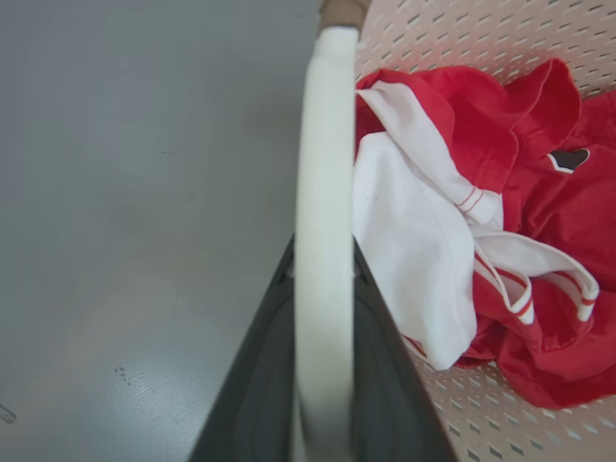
pixel x=391, y=196 depth estimate:
15.5 cm
pixel x=496, y=265 observed depth:
16.6 cm
pixel x=151, y=71 depth from viewpoint:
28.0 cm
farther from viewpoint pixel x=482, y=49 vs pixel x=100, y=104:
Pixel x=100, y=104
range to pixel x=586, y=46:
17.1 cm
depth at pixel x=486, y=262:
16.0 cm
